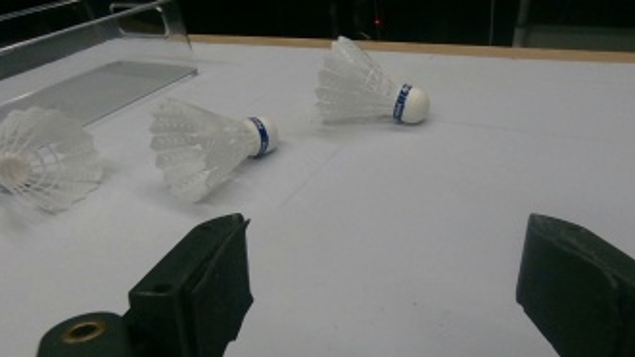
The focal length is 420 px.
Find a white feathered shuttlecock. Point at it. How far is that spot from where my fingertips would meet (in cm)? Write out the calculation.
Where the fingertips would meet: at (383, 254), depth: about 11.2 cm
White feathered shuttlecock: at (202, 142), depth: about 25.7 cm
Forward = object depth - fingertip depth = 25.7 - 11.2 = 14.5 cm
Right of the fingertips: about -10.0 cm
Down from the fingertips: about -6.0 cm
Distance = sqrt(forward^2 + right^2 + down^2) = sqrt(14.5^2 + (-10.0)^2 + (-6.0)^2) = 18.6 cm
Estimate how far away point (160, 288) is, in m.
0.069
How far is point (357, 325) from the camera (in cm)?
17.4
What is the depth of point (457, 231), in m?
0.215
